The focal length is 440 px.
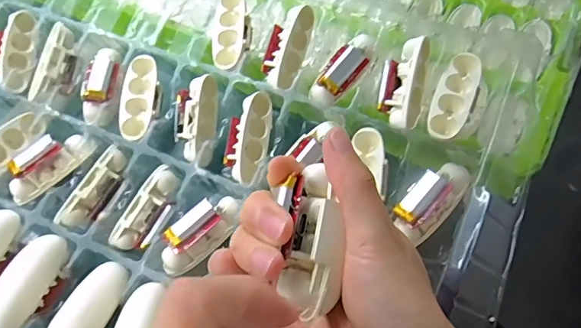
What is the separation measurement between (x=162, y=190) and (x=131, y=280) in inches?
2.37

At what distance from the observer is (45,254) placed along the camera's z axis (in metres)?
0.292

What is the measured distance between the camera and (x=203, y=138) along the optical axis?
0.318 metres

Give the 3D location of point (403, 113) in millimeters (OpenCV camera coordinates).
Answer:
(74, -33, 284)

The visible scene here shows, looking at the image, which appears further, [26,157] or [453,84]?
[26,157]

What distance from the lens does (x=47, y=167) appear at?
329 millimetres

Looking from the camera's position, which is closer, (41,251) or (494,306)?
(494,306)

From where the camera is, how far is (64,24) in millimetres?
359

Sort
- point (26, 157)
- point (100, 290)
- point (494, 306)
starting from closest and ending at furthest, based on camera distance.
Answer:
point (494, 306) → point (100, 290) → point (26, 157)

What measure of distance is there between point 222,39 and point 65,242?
17.9cm

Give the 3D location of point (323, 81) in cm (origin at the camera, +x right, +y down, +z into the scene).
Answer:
(2.3, -5.6, 29.5)

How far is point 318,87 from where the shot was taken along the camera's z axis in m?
0.305

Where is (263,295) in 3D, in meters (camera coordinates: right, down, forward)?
(-0.008, 0.041, 0.138)

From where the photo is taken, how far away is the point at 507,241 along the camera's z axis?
0.251m

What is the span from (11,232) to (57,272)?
0.139 feet

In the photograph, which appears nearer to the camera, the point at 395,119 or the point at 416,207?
the point at 416,207

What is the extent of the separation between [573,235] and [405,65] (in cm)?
91.5

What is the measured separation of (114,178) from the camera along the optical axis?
0.320 m

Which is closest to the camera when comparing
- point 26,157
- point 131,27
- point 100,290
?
point 100,290

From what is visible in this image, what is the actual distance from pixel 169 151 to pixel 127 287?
10.1 centimetres

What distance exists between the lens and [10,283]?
0.907 ft

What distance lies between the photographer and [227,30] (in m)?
0.326
